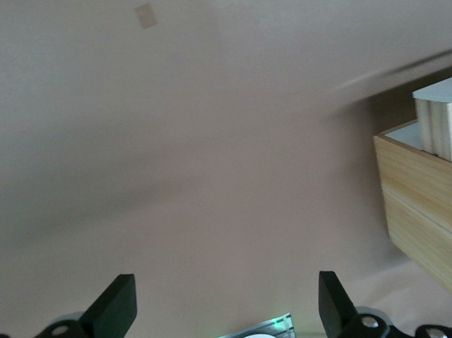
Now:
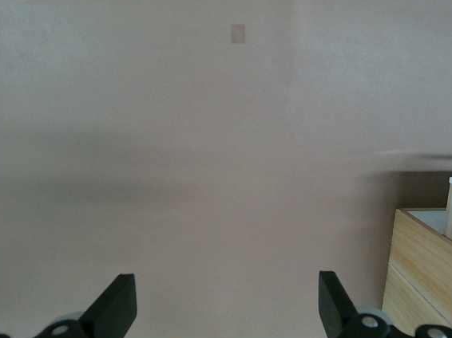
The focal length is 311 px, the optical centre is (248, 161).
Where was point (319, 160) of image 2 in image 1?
[281, 116]
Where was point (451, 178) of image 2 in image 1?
[414, 93]
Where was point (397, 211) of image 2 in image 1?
[375, 138]
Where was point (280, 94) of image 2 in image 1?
[217, 64]
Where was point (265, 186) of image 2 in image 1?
[237, 161]
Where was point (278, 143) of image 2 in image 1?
[233, 114]
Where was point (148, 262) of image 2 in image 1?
[156, 269]
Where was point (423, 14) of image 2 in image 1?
out of view
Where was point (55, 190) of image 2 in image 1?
[35, 239]
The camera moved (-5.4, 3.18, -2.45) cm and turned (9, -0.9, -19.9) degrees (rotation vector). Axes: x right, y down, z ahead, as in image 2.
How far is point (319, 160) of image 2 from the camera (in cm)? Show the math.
Same point in image 1: (281, 116)
Lens distortion: small
Without the rotation = (281, 116) rotated by (-9, 0.9, 19.9) degrees = (291, 179)
Disparity in x = 291 - 319 = -28 px
Pixels from centre = 291 - 248 = 43 px
Depth = (focal length · move right - pixels from centre · move ahead) / disparity = (311 · (-5.4) - 43 · (-2.45)) / (-28) = (-1679.4 - (-105.35)) / (-28) = -1574.05 / (-28) = 56.2 cm
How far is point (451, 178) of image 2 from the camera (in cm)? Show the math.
Same point in image 1: (414, 93)
Lens distortion: small
Without the rotation = (414, 93) rotated by (-9, 0.9, 19.9) degrees = (424, 203)
Disparity in x = 424 - 451 = -27 px
Pixels from centre = 424 - 248 = 176 px
Depth = (focal length · move right - pixels from centre · move ahead) / disparity = (311 · (-5.4) - 176 · (-2.45)) / (-27) = (-1679.4 - (-431.2)) / (-27) = -1248.2 / (-27) = 46.2 cm
